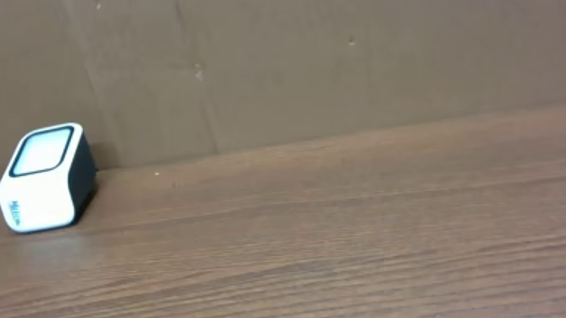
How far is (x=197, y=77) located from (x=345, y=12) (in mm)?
198

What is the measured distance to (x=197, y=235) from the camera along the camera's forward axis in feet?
1.550

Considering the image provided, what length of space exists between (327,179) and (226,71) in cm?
19.3

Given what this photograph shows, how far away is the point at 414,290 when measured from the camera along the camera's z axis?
13.96 inches

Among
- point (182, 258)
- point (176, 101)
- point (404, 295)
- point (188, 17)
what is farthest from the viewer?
point (176, 101)

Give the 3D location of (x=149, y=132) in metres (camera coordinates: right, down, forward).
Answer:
(-0.185, -0.037, 0.651)

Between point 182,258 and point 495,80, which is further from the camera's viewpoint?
point 495,80

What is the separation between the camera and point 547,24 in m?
0.558

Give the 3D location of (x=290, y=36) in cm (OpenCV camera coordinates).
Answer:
(0.7, -14.7, 58.1)

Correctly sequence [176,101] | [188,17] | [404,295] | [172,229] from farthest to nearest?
[176,101], [188,17], [172,229], [404,295]

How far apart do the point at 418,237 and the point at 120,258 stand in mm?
280

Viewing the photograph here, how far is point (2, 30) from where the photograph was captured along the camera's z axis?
606mm

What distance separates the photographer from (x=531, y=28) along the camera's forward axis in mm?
561

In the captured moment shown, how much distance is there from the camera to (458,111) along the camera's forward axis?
23.91 inches

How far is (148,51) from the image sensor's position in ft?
1.971

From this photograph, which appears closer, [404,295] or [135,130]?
[404,295]

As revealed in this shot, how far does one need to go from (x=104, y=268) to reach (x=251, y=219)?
0.153 metres

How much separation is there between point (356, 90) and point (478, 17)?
0.154m

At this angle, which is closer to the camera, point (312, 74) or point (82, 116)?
point (312, 74)

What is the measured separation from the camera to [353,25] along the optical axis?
0.570 m

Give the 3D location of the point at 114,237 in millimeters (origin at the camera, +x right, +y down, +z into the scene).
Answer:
(-182, 84, 499)

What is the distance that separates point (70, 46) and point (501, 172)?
52.9 cm

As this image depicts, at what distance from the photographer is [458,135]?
1.858 feet
